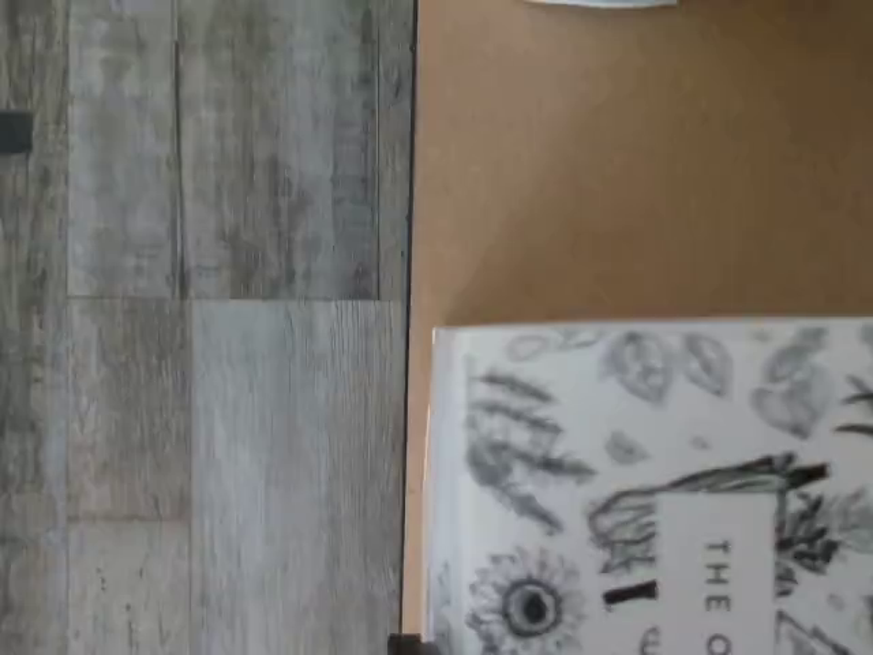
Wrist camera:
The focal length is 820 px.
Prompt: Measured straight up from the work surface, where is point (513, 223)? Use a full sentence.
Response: Point (513, 223) is 0.0 cm above the work surface.

